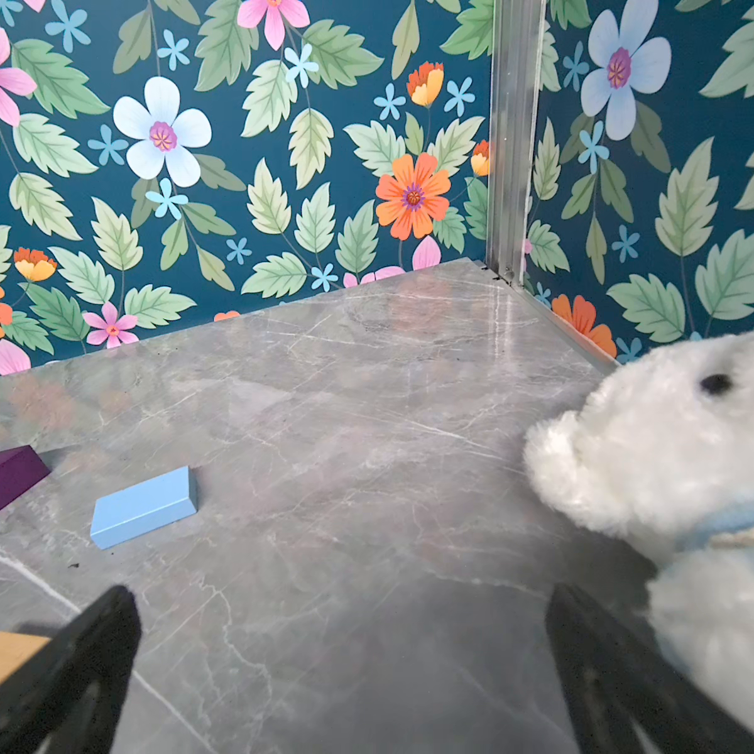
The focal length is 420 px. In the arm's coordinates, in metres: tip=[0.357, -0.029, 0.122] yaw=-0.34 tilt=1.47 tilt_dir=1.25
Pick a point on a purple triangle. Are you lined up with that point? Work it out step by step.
Purple triangle: at (2, 475)
Spot straight below the gripper: below the image
Gap right in the image ≈ -0.253 m
Gap up in the image ≈ 0.165 m
Image right, in the arm's axes = (cos(yaw), sin(yaw)) = (cos(-0.34), sin(-0.34)) = (0.943, -0.333)
Image up, in the arm's axes = (-sin(yaw), cos(yaw)) = (0.333, 0.943)
Move = gap right * image right + gap up * image up = -0.253 * (0.943, -0.333) + 0.165 * (0.333, 0.943) = (-0.184, 0.240) m
Target = tip + move = (0.357, -0.029) + (-0.184, 0.240) = (0.173, 0.211) m
Length of the move = sqrt((-0.184)^2 + 0.240^2) = 0.302 m
Lined up (within 0.02 m)? 0.302 >= 0.02, so no
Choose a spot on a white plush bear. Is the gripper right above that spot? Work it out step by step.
White plush bear: at (728, 444)
Spot straight below the gripper: below the image
Gap right in the image ≈ 0.120 m
Gap up in the image ≈ 0.046 m
Image right, in the arm's axes = (cos(yaw), sin(yaw)) = (cos(-0.34), sin(-0.34)) = (0.943, -0.333)
Image up, in the arm's axes = (-sin(yaw), cos(yaw)) = (0.333, 0.943)
Move = gap right * image right + gap up * image up = 0.120 * (0.943, -0.333) + 0.046 * (0.333, 0.943) = (0.128, 0.003) m
Target = tip + move = (0.357, -0.029) + (0.128, 0.003) = (0.485, -0.026) m
Length of the move = sqrt(0.128^2 + 0.003^2) = 0.128 m
Lined up (within 0.02 m)? 0.128 >= 0.02, so no
